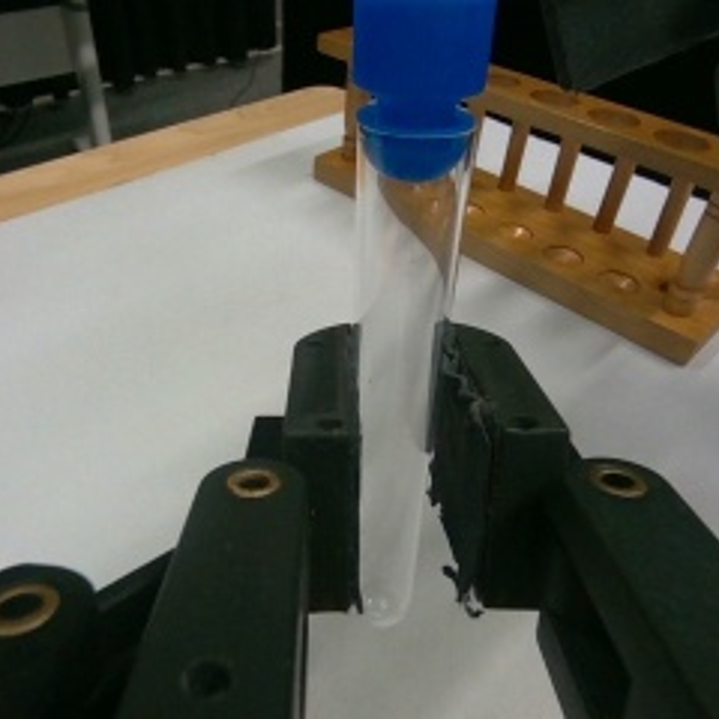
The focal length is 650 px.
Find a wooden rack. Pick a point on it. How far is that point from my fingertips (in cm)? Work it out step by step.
Where the fingertips would meet: at (391, 404), depth ≈ 11.4 cm
Wooden rack: at (645, 292), depth ≈ 30.9 cm
Forward = object depth − fingertip depth = 30.9 − 11.4 = 19.5 cm
Right of the fingertips ≈ 13.8 cm
Down from the fingertips ≈ -4.0 cm
Distance = √(forward² + right² + down²) = √(19.5² + 13.8² + (-4.0)²) = 24.2 cm
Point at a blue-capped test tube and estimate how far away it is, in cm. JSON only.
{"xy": [420, 37], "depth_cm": 5.8}
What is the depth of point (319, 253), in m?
0.347
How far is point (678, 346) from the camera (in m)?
0.288
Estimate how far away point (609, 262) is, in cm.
32.7
